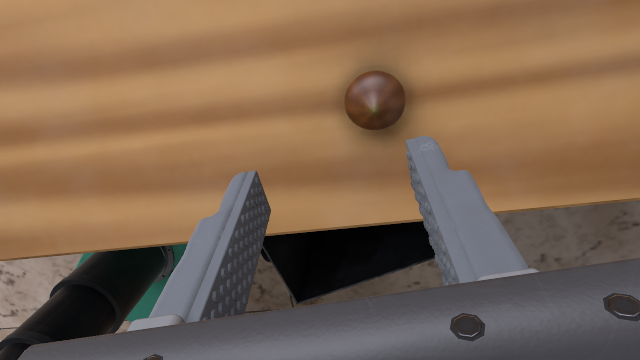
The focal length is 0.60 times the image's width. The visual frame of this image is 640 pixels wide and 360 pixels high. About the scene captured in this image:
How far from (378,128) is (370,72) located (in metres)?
0.031

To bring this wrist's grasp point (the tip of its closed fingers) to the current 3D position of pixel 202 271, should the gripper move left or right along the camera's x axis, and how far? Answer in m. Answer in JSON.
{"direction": "left", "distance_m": 0.037}

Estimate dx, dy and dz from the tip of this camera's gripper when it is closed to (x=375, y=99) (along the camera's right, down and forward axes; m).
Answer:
(0.023, -0.041, 0.049)

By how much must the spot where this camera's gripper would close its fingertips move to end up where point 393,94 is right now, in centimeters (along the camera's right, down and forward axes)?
(3.3, -4.3, 5.0)

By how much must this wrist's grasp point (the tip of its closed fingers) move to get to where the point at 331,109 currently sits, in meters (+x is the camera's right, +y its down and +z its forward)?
(0.001, -0.040, 0.075)

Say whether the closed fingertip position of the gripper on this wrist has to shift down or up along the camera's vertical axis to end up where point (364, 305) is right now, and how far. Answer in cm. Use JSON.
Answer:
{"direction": "down", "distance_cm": 2.2}

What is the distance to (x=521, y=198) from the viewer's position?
238 millimetres

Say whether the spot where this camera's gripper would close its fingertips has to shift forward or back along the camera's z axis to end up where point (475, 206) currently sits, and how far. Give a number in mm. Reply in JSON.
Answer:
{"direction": "back", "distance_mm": 53}

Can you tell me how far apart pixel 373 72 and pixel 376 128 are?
0.099 ft

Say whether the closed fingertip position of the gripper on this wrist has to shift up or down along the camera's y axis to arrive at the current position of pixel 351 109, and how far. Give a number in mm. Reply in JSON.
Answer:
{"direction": "up", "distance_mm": 37}

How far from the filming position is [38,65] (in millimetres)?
233

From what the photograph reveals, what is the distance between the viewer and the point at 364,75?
20.5cm

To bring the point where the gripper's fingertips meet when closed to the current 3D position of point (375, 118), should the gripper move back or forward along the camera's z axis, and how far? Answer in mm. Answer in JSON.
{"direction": "forward", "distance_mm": 55}

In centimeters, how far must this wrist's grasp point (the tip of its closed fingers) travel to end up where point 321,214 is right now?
10.5

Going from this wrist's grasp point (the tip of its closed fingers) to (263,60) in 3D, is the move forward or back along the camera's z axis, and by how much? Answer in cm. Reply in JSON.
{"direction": "forward", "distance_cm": 6.8}

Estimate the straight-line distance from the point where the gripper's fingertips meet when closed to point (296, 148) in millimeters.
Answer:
90

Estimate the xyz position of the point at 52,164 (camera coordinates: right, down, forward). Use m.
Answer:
(-0.177, -0.010, 0.258)

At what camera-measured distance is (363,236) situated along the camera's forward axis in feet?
3.243

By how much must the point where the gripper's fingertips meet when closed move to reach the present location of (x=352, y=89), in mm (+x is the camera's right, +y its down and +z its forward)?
(12, -47, 55)

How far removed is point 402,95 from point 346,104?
0.030m
